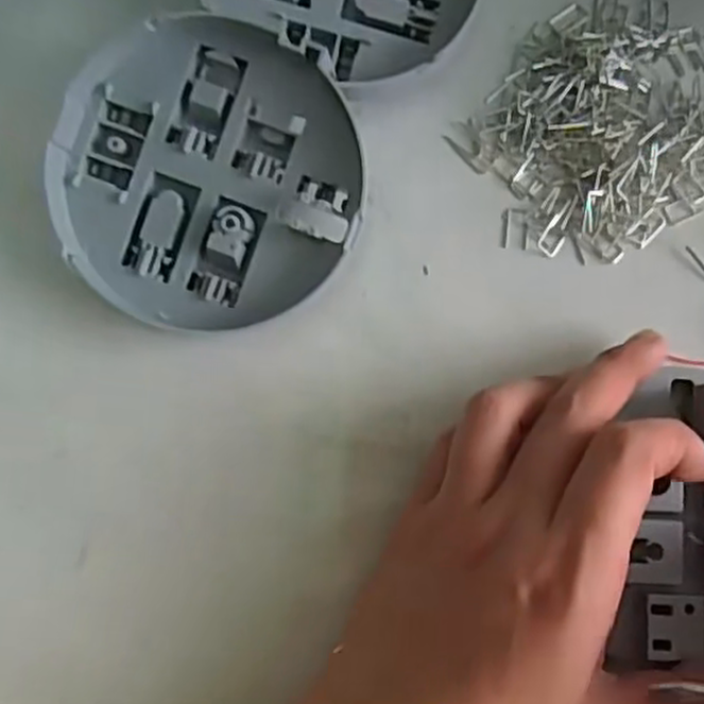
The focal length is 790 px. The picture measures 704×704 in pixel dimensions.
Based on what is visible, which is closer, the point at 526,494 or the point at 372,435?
the point at 526,494

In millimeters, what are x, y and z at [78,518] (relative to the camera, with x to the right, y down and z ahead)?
(-93, 58, 282)

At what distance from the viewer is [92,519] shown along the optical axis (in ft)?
0.93

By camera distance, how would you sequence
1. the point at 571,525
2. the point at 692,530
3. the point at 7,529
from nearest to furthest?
1. the point at 571,525
2. the point at 692,530
3. the point at 7,529

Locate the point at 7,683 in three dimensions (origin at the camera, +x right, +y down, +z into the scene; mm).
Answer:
(-111, 109, 269)

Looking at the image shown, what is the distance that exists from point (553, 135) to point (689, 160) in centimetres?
5.3

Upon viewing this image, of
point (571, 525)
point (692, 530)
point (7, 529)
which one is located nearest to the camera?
point (571, 525)

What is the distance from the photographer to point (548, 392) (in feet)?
0.83

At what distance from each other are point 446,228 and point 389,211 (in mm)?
22

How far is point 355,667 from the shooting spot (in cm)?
23.5

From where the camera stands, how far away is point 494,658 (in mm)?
208

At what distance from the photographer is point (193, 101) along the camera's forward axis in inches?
11.16

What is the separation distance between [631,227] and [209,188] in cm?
15.4

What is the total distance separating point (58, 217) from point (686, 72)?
23.9 cm

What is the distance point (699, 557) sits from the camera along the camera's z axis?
24.8cm

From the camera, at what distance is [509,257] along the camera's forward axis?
0.29m

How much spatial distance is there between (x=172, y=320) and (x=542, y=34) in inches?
7.03

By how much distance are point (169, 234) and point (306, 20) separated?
3.71 inches

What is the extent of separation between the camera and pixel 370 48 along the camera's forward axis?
29.7 centimetres

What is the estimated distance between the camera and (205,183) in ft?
0.93

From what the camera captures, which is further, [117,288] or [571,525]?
[117,288]

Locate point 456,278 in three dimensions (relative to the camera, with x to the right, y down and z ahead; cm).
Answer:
(3.9, -2.7, 29.0)

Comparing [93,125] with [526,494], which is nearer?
[526,494]
